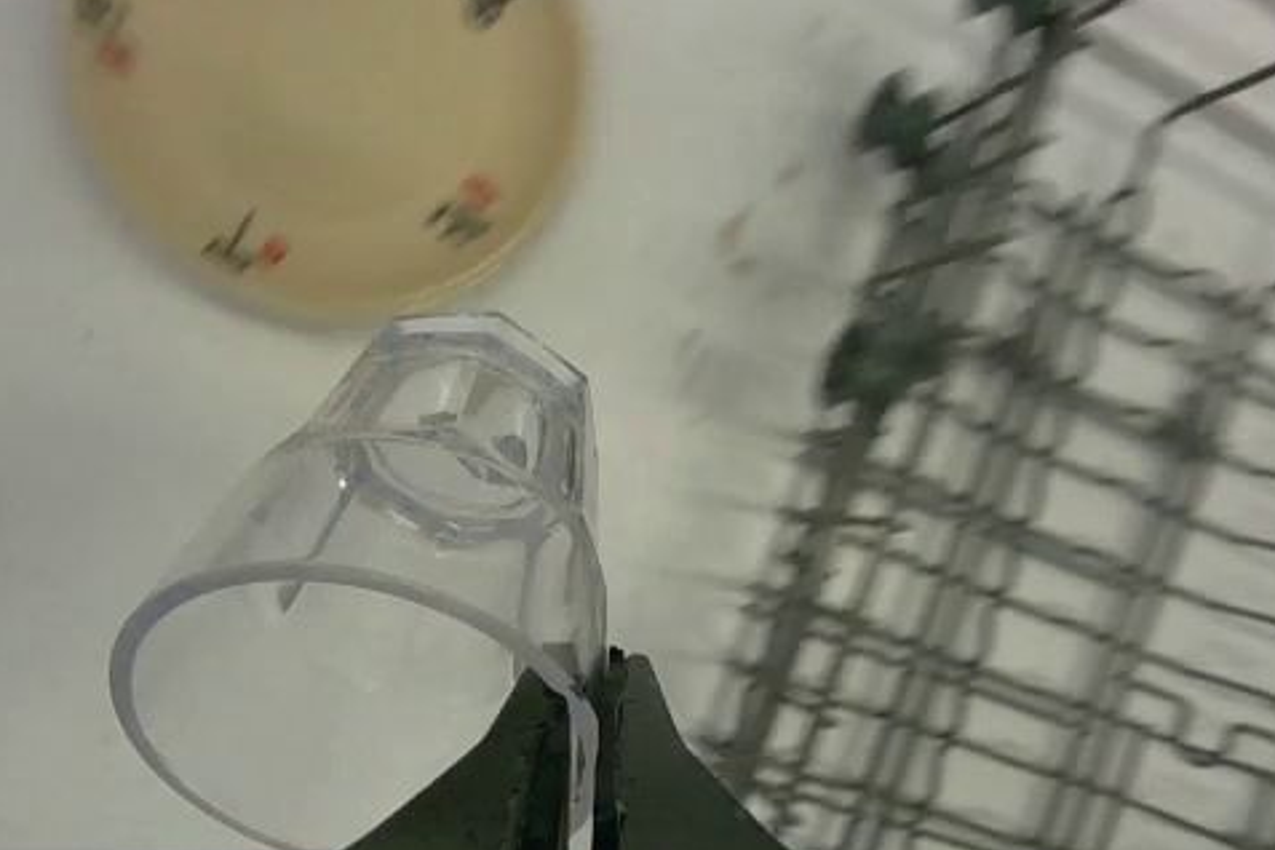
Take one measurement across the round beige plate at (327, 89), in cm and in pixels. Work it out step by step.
Actual size ≈ 14.6 cm
Opposite edges: (76, 108), (578, 108)
Apparent size = 578 - 76 = 502 px
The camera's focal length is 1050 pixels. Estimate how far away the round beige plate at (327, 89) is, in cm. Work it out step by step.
Depth = focal length × actual size / apparent size = 1050 × 14.6 / 502 = 30.5 cm
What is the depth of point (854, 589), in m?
0.39
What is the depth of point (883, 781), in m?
0.40
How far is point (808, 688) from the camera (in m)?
0.39
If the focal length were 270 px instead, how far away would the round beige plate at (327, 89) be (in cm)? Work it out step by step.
Depth = focal length × actual size / apparent size = 270 × 14.6 / 502 = 7.9 cm
